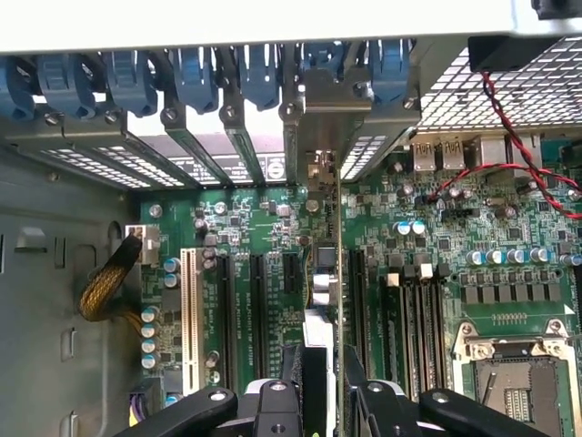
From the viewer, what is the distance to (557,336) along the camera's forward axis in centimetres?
22.0

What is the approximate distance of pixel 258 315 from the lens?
8.76 inches

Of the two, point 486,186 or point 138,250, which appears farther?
point 486,186

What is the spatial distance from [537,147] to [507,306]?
9.9 cm

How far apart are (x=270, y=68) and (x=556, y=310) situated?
0.232m

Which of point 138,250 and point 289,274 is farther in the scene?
point 289,274

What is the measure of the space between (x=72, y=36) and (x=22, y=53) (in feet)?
0.042

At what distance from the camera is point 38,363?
0.478 ft

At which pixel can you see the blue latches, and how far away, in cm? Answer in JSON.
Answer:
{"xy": [195, 76], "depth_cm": 10.7}

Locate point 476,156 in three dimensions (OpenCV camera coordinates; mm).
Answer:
(111, -39, 211)

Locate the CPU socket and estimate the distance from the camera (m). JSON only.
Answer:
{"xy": [508, 373], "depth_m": 0.219}

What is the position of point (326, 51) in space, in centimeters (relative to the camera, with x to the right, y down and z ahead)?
(1.2, -5.4, 11.2)

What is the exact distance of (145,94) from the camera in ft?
0.365

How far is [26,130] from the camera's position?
121mm

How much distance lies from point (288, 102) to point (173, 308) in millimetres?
155

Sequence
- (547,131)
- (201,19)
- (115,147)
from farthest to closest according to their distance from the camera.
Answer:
(547,131), (115,147), (201,19)

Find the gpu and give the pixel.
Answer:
(321, 304)

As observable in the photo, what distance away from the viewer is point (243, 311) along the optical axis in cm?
22.5

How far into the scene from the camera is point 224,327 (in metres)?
0.223

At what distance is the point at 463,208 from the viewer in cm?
22.9
